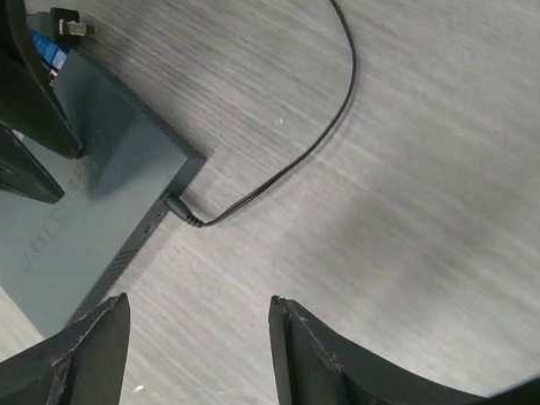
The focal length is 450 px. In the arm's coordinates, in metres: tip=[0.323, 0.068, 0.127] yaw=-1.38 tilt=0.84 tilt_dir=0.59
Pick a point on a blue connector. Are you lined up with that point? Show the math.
Blue connector: pixel (51, 52)
Where the gripper would land, going straight down: (283, 267)
Offset right in the image ≈ -0.145 m
Offset up in the image ≈ 0.127 m
Image right, in the arm's axes = (cos(yaw), sin(yaw)) = (cos(-1.38), sin(-1.38)) = (0.190, -0.982)
Image up, in the arm's axes = (-sin(yaw), cos(yaw)) = (0.982, 0.190)
Move = offset right × image right + offset up × image up = -0.145 × (0.190, -0.982) + 0.127 × (0.982, 0.190) = (0.097, 0.167) m
Goal = tip + move = (0.323, 0.068) + (0.097, 0.167) = (0.420, 0.235) m
Distance to move = √(0.097² + 0.167²) = 0.193 m
Lined up (within 0.02 m)? 0.193 ≥ 0.02, so no
